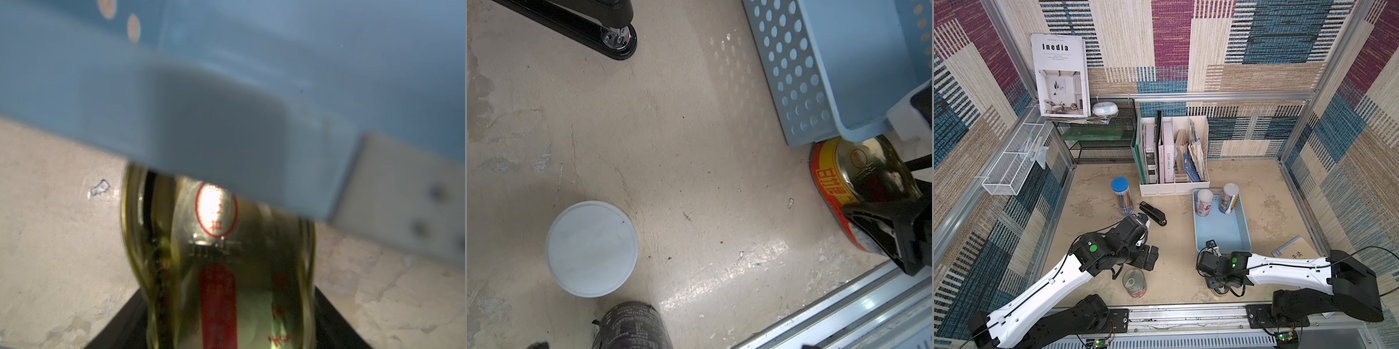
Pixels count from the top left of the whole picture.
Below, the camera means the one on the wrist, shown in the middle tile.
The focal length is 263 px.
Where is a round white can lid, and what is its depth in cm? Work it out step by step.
Pixel: (593, 248)
Opposite edges: (545, 249), (638, 249)
Apparent size = 638 - 545 = 93 px
Real size: about 6.5 cm
Depth = focal length * real size / apparent size = 263 * 6.5 / 93 = 18.4 cm
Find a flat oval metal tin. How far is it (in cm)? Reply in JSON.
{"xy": [857, 177], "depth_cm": 26.4}
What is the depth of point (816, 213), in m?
0.299
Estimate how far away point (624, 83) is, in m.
0.264
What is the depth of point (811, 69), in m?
0.218
